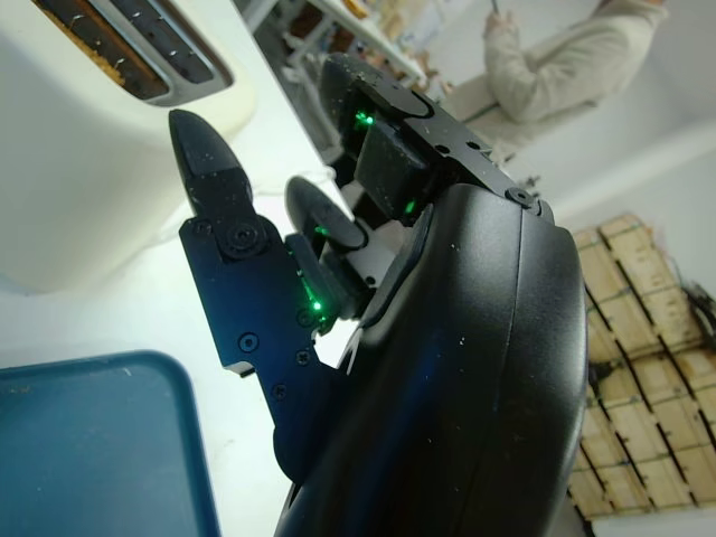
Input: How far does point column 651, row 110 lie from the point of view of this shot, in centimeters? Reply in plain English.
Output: Point column 651, row 110 sits 264.4 centimeters from the camera.
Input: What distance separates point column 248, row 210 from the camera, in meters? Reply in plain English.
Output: The estimated depth of point column 248, row 210 from the camera is 0.084 meters.
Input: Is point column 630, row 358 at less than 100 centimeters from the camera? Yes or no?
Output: no
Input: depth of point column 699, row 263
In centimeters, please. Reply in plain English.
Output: Seen from the camera, point column 699, row 263 lies at a depth of 244.4 centimeters.
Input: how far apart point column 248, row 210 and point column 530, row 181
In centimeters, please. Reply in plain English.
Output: The estimated distance from point column 530, row 181 to point column 248, row 210 is 350.7 centimeters.
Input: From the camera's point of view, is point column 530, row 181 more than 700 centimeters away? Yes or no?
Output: no
